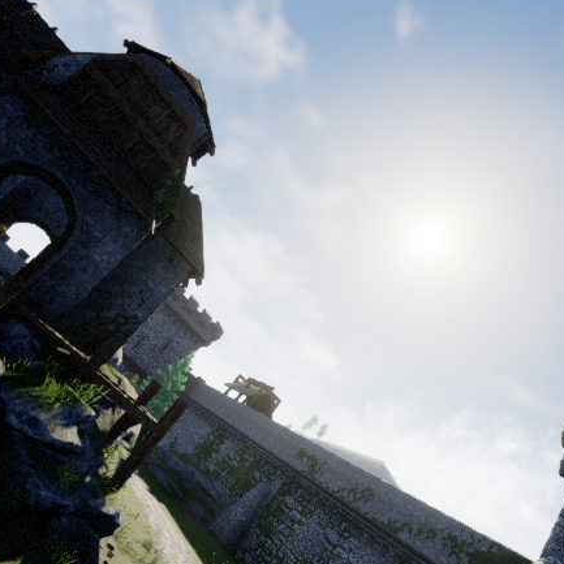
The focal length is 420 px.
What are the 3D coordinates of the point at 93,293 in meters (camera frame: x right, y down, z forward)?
(-7.96, 0.50, 16.58)

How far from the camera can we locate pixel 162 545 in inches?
694

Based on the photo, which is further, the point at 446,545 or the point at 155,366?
the point at 155,366

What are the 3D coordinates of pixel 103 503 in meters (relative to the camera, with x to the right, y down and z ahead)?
(-4.84, 5.96, 10.44)

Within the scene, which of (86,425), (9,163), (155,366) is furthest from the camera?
(155,366)

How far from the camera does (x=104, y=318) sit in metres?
16.8

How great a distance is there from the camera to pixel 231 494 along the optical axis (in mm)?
35520

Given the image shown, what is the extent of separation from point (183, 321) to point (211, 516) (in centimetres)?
2450

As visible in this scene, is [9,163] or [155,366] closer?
[9,163]

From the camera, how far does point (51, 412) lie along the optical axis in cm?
896

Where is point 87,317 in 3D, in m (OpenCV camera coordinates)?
(-8.14, 1.48, 16.45)

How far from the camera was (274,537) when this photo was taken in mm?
29584

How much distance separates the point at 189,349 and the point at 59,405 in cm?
4396

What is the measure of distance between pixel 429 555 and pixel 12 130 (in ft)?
89.4

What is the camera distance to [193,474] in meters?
33.7

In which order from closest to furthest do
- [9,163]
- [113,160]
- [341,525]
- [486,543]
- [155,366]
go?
[9,163] < [113,160] < [486,543] < [341,525] < [155,366]

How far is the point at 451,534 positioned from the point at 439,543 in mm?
794

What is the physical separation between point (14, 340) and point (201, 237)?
10.7 metres

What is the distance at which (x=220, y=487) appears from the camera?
3698cm

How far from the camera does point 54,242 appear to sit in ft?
45.0

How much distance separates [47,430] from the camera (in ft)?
28.4

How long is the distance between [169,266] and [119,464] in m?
9.21
